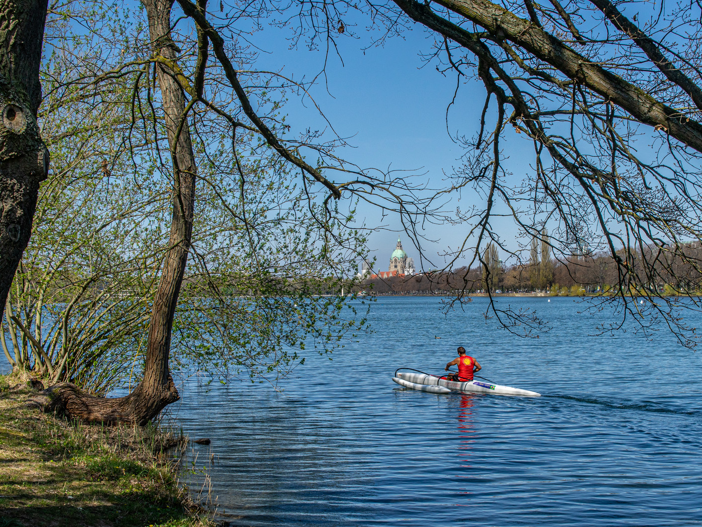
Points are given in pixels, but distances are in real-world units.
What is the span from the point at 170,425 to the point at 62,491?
613 centimetres

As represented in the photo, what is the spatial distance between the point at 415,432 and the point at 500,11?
10.5 m

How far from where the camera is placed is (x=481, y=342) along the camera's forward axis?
1490 inches

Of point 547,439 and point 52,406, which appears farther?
point 547,439

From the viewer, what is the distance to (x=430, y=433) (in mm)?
13465

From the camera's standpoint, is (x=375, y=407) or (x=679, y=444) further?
(x=375, y=407)

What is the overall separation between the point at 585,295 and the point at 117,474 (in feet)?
17.0

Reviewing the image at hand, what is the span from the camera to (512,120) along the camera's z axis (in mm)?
5092

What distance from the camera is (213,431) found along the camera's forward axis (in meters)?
12.9

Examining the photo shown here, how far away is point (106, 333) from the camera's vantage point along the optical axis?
446 inches

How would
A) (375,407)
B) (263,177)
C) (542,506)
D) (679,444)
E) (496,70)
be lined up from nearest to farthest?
(496,70)
(542,506)
(263,177)
(679,444)
(375,407)

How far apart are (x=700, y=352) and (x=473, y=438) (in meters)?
21.6

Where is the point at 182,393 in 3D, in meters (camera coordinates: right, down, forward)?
(-4.62, 3.55, 17.55)

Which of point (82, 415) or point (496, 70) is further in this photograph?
point (82, 415)

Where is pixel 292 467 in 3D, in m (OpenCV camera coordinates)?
(-0.93, 3.26, 10.23)

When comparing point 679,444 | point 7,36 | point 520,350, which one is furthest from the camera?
point 520,350

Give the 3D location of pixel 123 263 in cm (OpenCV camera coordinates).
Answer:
(-370, 1, 1045)

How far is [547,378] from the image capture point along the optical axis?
2146cm

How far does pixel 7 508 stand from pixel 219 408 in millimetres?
10991

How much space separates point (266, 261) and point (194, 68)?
12.5 ft

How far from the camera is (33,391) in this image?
396 inches

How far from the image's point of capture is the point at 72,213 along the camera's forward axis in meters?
10.5

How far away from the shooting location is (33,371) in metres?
11.4
